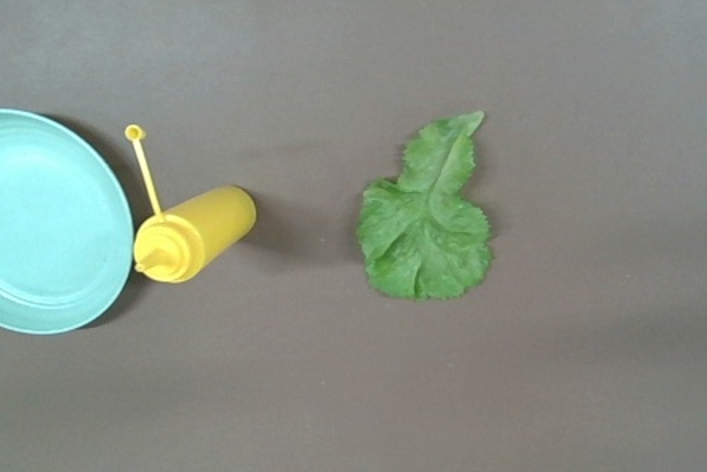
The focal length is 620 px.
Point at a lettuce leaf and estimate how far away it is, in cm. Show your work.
Pixel: (427, 221)
Opposite edges: (417, 132), (429, 298)
Size in pixels = √((429 - 417)² + (298 - 132)²) = 166 px
Physical size ≈ 14.4 cm
Distance from the camera = focal length × physical size / size in pixels = 620 × 14.4 / 166 = 53.8 cm
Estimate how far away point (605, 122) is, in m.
0.507
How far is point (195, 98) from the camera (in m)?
0.520
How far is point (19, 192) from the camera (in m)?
0.546
